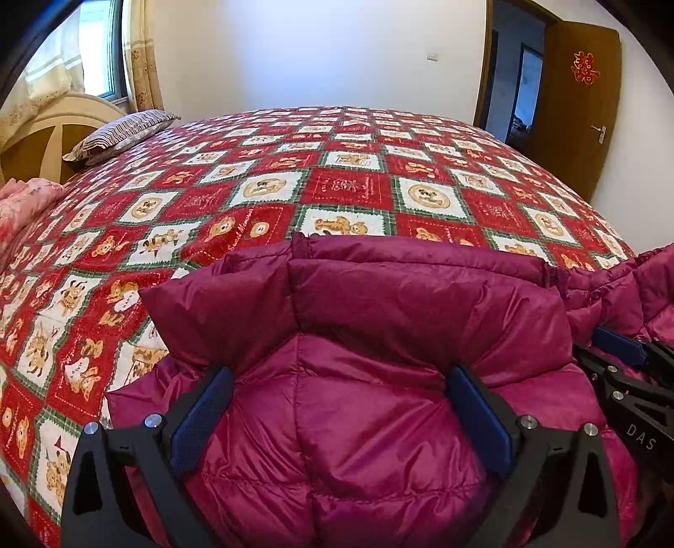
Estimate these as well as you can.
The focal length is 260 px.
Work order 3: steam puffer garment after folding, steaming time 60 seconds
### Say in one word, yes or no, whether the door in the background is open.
Yes

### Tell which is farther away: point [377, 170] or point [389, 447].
Checking point [377, 170] against point [389, 447], the farther from the camera turns out to be point [377, 170].

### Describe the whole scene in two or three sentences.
Grippers are holding a shiny magenta puffer garment in front of a bed in a bedroom. The bed has a red, white and green checked cover printed with teddy bears, and a striped pillow lies near the headboard. Behind it are pale walls, a curtained window on the left and an open brown door with a red decoration on the right.

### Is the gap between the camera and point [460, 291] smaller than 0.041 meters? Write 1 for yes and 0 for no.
0

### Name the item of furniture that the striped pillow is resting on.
The bed

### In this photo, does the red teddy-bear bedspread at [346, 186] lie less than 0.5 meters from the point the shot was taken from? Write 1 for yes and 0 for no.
1

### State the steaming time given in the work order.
The steaming time is 60 seconds.

